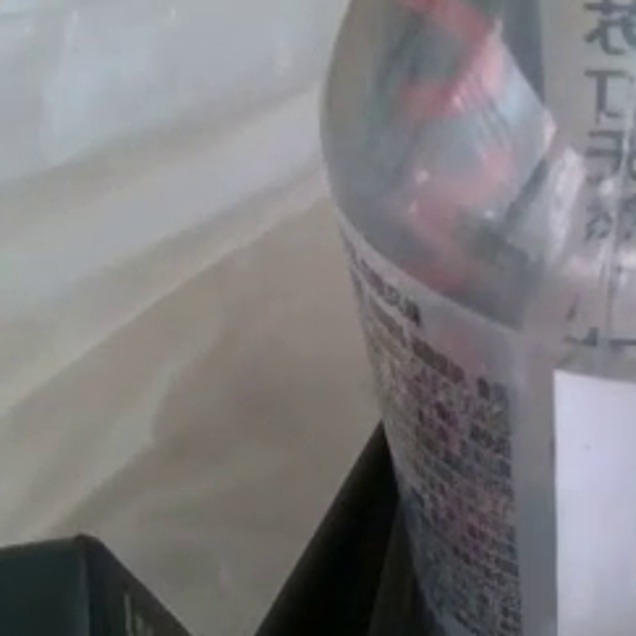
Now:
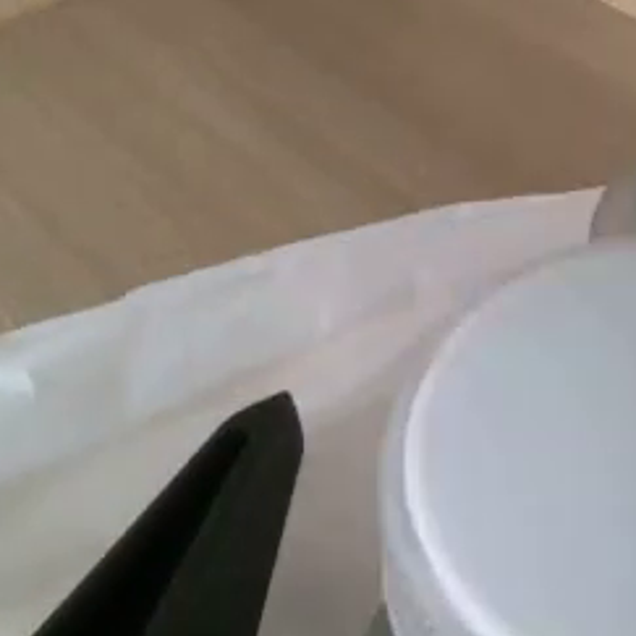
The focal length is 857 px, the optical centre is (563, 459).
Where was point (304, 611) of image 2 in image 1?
[271, 417]
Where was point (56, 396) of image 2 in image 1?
out of view
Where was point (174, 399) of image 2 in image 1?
[101, 131]
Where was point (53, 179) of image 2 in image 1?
out of view
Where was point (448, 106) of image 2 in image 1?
out of view
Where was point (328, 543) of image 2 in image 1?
[297, 346]
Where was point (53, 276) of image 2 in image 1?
out of view
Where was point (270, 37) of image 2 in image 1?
out of view
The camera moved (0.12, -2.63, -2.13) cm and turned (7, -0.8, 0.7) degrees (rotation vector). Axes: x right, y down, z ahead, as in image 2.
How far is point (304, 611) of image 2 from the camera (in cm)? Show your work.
Same point in image 1: (271, 417)
Lens distortion: small
With the camera's turn undone = (271, 417) rotated by (-7, 0.8, -0.7) degrees = (284, 525)
Disparity in y = 525 - 611 = -86 px
Pixels from centre = 525 - 459 = 66 px
Depth = (focal length * move down - pixels from centre * move ahead) / disparity = (857 * (-2.63) - 66 * (-2.13)) / (-86) = (-2253.91 - (-140.58)) / (-86) = -2113.33 / (-86) = 24.6 cm
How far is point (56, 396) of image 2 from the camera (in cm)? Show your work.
Same point in image 1: out of view, so can't triangulate
Estimated depth ≈ 17.1 cm
